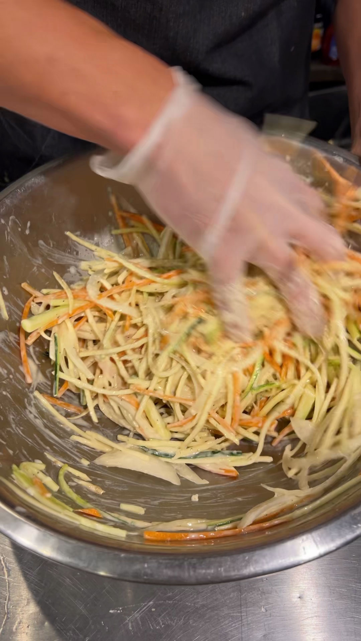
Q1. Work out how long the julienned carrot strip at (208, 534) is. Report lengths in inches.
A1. about 3.5 in

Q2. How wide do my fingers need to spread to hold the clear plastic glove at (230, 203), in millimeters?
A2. about 84 mm

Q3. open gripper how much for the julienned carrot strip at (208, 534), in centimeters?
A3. about 0.4 cm

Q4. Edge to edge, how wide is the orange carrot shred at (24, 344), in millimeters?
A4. about 4 mm

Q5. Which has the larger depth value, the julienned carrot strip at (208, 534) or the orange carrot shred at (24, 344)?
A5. the orange carrot shred

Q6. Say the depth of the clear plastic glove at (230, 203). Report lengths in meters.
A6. about 0.420 m

